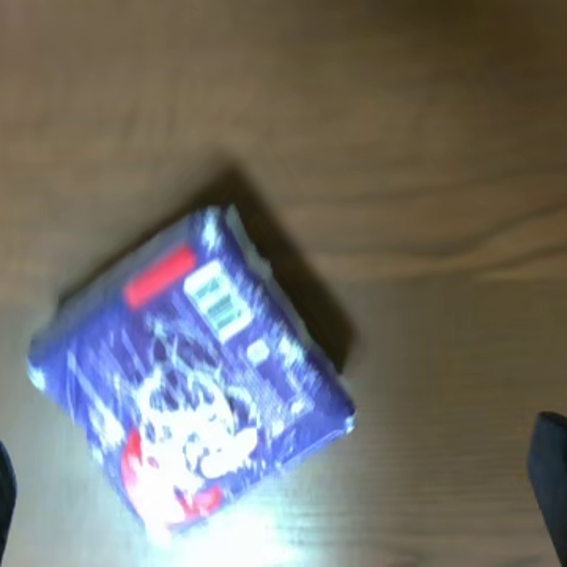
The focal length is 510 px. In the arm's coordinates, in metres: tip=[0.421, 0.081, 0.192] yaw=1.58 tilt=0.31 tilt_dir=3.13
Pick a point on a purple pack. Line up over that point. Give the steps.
Purple pack: pixel (177, 359)
Spot straight below the gripper: (254, 317)
Gap right in the image ≈ -0.036 m
Gap up in the image ≈ -0.020 m
Image right, in the arm's axes = (cos(yaw), sin(yaw)) = (cos(1.58), sin(1.58)) = (-0.009, 1.000)
Image up, in the arm's axes = (-sin(yaw), cos(yaw)) = (-1.000, -0.009)
Move = gap right × image right + gap up × image up = -0.036 × (-0.009, 1.000) + (-0.020) × (-1.000, -0.009) = (0.020, -0.036) m
New position = tip + move = (0.421, 0.081) + (0.020, -0.036) = (0.441, 0.045) m
Distance to move = √(0.020² + (-0.036)²) = 0.041 m
Lined up to begin with (within 0.02 m)? 0.041 ≥ 0.02, so no
